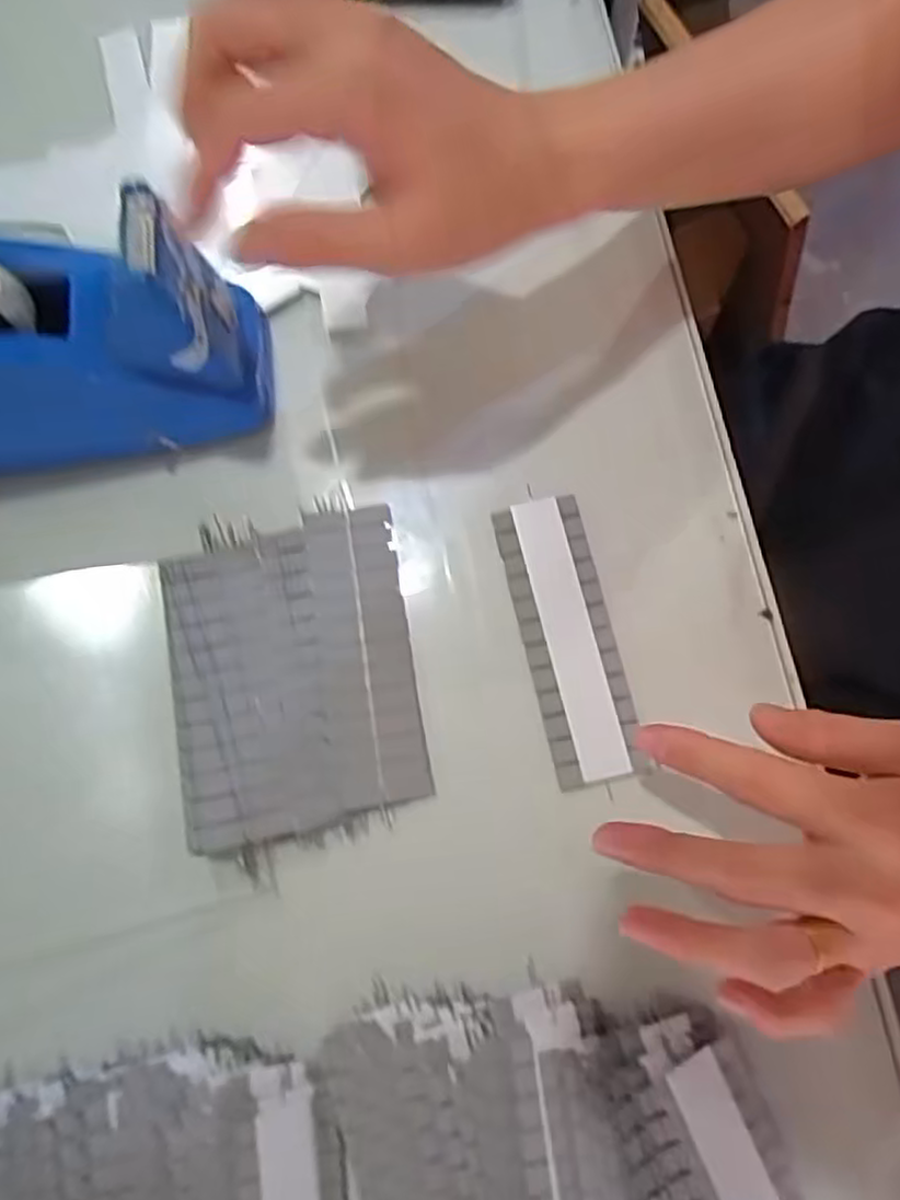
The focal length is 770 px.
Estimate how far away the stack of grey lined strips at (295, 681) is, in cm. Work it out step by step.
Edge pixels: (258, 532), (307, 837)
Actual span: about 13.5 cm
Span in the image = sqrt((307 - 258)^2 + (837 - 532)^2) = 309 px
Depth = focal length * actual span / span in the image = 770 * 13.5 / 309 = 33.6 cm
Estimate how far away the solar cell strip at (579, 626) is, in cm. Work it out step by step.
Edge pixels: (534, 501), (607, 783)
Actual span: about 12.8 cm
Span in the image = sqrt((607 - 534)^2 + (783 - 501)^2) = 291 px
Depth = focal length * actual span / span in the image = 770 * 12.8 / 291 = 33.9 cm
